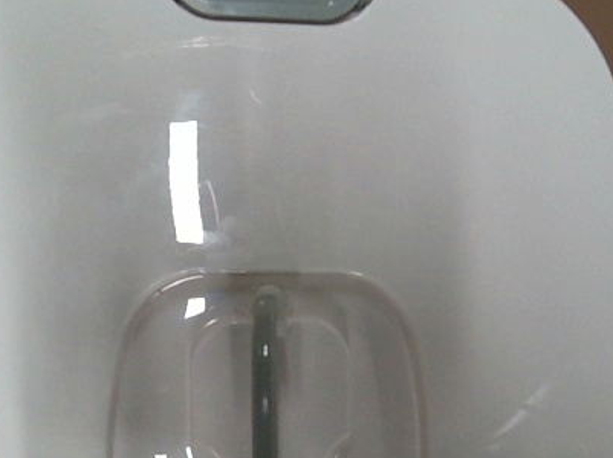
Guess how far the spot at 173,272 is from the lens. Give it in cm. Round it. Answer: The camera sees the spot at 173,272 at a depth of 19 cm.
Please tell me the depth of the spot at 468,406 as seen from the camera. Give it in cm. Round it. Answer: Looking through the camera, the spot at 468,406 is about 19 cm away.
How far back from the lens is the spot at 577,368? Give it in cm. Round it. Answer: The spot at 577,368 lies at roughly 19 cm from the camera.
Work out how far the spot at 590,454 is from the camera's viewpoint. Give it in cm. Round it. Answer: The range from the camera to the spot at 590,454 is 19 cm.
